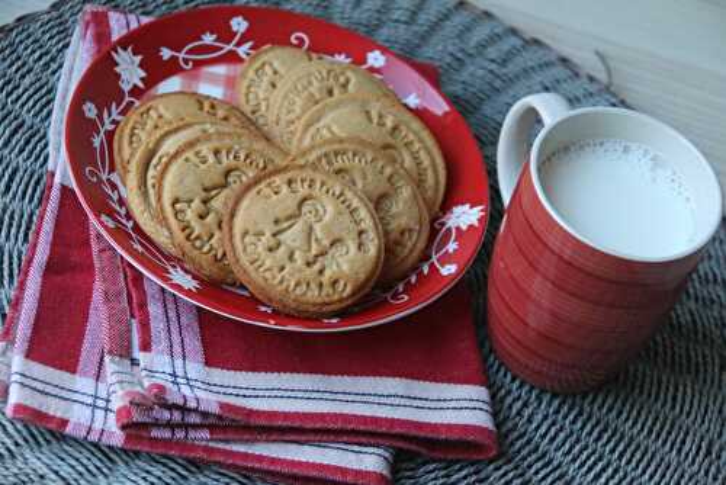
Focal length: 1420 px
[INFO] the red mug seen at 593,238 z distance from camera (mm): 578
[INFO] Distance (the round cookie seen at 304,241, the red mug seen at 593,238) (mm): 123
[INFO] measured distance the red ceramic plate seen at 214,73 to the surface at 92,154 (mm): 89
